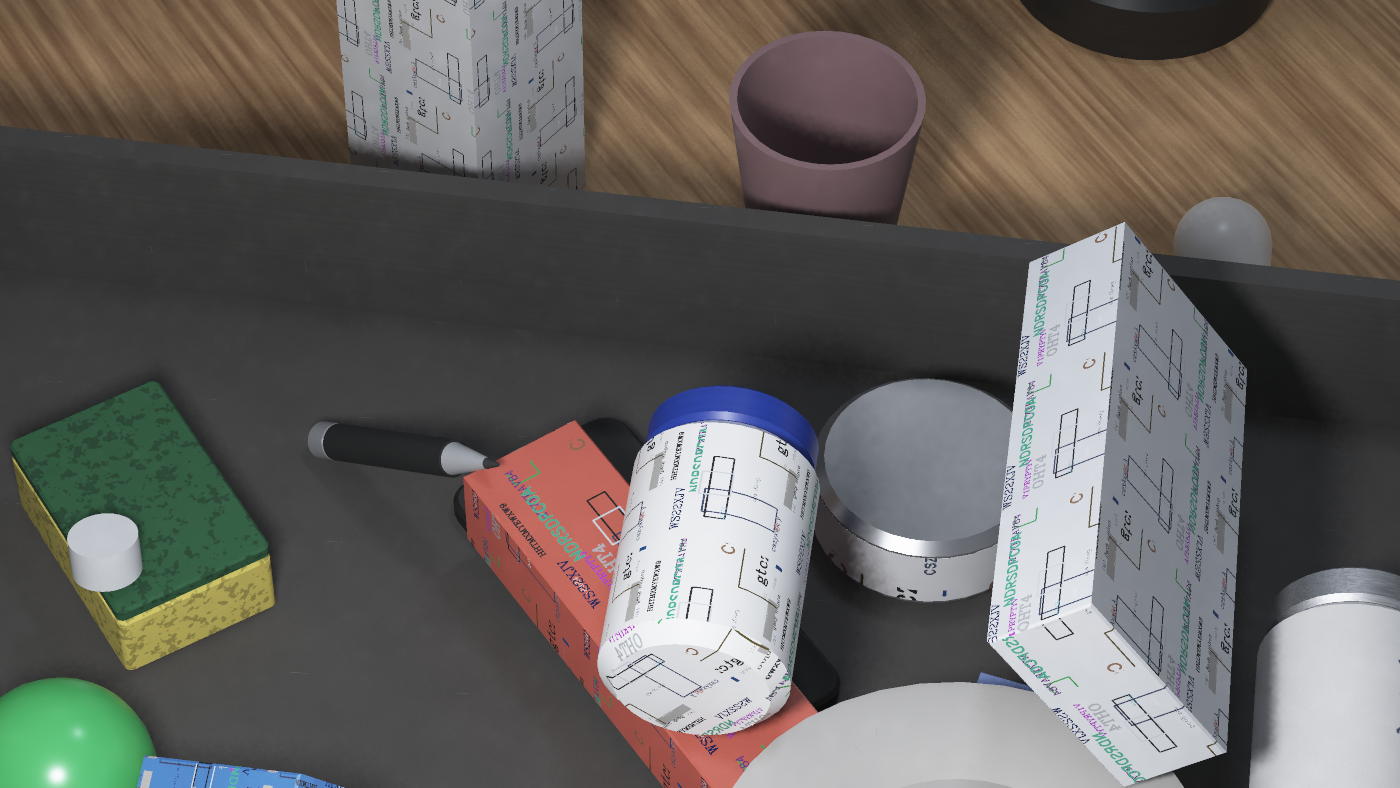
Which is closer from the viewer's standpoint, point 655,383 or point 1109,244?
point 1109,244

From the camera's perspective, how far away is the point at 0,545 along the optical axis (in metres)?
1.417

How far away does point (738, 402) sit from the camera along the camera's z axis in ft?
4.319

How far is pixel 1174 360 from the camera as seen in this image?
133.3cm

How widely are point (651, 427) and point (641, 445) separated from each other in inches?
4.21

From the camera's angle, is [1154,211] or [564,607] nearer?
[564,607]

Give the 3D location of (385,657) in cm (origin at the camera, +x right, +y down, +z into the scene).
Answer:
(-11.3, 9.5, 138.5)

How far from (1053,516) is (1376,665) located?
13.3 cm

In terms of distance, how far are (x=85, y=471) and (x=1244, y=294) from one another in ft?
1.407

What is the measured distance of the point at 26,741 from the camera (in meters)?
1.271

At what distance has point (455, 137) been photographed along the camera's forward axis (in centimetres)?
145.7

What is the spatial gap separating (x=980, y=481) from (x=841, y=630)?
74 millimetres

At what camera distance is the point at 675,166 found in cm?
155.0

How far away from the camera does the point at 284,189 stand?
1447 millimetres

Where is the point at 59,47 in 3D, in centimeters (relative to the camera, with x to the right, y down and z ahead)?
(-26.6, -14.4, 159.2)

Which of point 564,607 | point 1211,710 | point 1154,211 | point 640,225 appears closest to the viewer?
point 1211,710

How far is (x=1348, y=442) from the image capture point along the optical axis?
145.5 centimetres
